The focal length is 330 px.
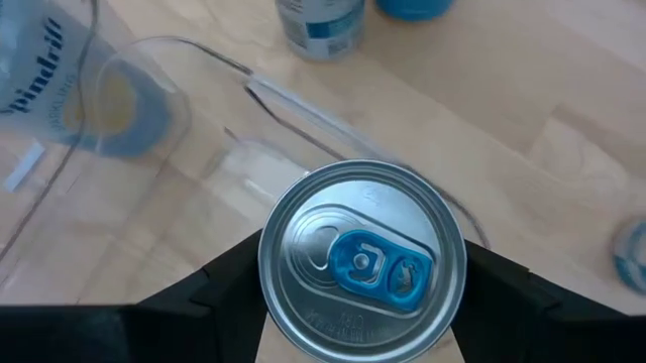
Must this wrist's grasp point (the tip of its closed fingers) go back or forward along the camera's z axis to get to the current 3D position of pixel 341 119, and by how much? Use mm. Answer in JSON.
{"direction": "forward", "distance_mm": 121}

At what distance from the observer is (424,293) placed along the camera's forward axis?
0.07m

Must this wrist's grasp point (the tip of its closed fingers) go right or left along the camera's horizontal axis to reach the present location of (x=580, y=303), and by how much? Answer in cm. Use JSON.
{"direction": "right", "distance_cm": 3.7}

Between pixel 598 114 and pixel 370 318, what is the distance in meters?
0.24

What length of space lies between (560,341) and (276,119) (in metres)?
0.21

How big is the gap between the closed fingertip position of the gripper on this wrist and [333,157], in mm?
123

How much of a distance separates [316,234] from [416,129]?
0.558 ft

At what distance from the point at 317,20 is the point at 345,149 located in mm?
83

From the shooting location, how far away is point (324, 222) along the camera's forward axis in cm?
7.8

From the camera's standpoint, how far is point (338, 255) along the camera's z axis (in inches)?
2.97

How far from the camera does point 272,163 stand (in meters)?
0.23

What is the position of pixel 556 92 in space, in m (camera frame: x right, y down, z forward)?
(0.161, -0.063, 0.226)

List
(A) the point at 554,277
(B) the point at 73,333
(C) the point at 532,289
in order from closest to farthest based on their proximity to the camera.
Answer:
1. (B) the point at 73,333
2. (C) the point at 532,289
3. (A) the point at 554,277

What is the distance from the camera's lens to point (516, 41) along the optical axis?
9.11 inches

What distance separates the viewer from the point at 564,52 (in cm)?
22.9

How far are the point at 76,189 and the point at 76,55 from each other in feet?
0.40

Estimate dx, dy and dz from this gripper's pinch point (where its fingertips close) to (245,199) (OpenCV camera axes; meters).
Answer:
(-0.066, -0.007, 0.117)

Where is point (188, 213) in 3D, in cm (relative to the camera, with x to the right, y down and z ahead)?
(-9.6, 2.1, 22.6)

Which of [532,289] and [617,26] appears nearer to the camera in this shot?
[532,289]

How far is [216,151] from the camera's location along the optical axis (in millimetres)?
230

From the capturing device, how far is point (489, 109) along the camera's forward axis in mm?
227

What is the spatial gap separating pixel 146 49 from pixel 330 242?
0.24 m

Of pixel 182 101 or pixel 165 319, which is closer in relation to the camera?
pixel 165 319

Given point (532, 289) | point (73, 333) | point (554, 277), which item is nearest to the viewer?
point (73, 333)

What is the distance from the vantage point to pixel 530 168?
221 millimetres

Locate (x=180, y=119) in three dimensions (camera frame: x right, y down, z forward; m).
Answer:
(-0.105, -0.046, 0.234)

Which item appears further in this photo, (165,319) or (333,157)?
(333,157)
